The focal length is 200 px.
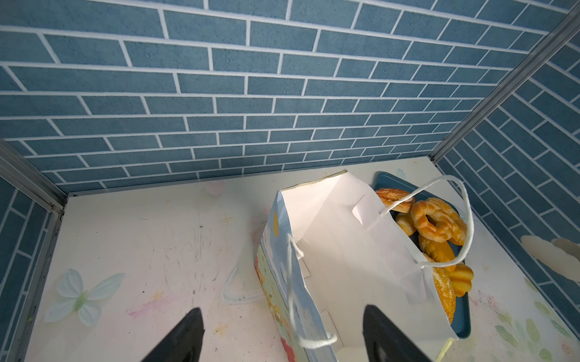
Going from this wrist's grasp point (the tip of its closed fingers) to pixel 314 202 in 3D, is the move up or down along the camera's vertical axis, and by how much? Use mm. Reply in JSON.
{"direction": "up", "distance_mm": 43}

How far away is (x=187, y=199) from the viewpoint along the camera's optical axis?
52.3cm

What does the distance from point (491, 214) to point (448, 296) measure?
1.559ft

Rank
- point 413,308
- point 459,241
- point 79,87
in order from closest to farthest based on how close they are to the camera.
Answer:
point 413,308, point 79,87, point 459,241

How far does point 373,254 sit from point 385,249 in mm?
22

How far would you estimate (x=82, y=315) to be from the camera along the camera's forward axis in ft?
1.198

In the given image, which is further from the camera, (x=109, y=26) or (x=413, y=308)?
(x=109, y=26)

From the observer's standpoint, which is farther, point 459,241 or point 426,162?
point 426,162

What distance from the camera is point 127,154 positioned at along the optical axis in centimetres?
44.4

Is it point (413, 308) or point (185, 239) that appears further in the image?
point (185, 239)

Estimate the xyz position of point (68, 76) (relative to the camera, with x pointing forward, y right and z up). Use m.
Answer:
(0.310, -0.325, 0.175)

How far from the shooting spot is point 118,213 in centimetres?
47.7

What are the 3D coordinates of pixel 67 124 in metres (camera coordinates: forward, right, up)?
(0.364, -0.384, 0.124)

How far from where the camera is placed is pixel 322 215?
355mm

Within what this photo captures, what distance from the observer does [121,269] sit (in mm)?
415

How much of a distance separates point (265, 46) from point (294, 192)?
0.259 meters

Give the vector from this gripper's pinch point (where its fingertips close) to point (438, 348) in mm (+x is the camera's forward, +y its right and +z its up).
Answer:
(94, 145, -79)

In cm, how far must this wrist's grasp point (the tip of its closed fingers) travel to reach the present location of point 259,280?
36.5

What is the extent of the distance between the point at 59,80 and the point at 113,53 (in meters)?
0.095

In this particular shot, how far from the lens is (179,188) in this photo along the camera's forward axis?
0.535 meters

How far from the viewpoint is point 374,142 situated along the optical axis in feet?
2.185

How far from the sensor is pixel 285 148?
56.7 cm

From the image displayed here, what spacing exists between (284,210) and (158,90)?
32.2 cm

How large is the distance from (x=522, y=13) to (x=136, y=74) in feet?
2.618

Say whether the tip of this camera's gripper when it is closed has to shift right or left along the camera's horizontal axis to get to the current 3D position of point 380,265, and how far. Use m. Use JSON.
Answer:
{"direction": "right", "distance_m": 0.128}

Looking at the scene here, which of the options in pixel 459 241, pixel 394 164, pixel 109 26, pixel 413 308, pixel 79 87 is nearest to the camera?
pixel 413 308

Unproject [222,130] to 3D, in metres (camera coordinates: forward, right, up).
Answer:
(0.463, -0.136, 0.142)
